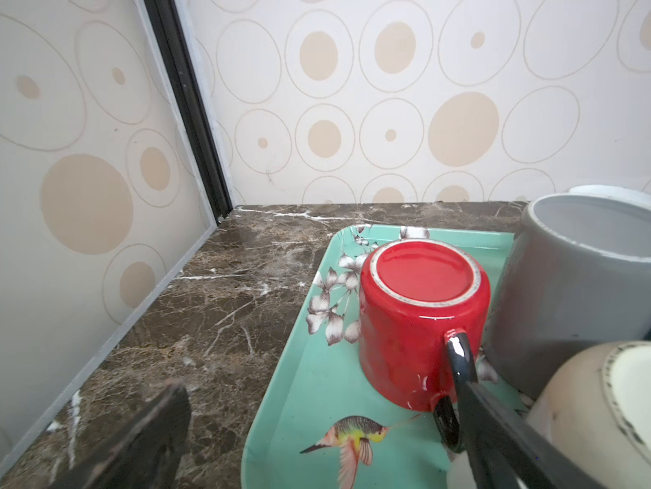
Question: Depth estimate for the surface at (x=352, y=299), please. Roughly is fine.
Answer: It's roughly 29 centimetres from the lens.

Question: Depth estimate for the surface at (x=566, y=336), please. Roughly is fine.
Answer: It's roughly 17 centimetres from the lens.

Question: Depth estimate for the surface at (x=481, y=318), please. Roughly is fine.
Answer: It's roughly 16 centimetres from the lens.

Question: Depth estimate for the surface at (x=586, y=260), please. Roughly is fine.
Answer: It's roughly 15 centimetres from the lens.

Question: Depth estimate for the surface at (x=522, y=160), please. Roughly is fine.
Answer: It's roughly 45 centimetres from the lens.

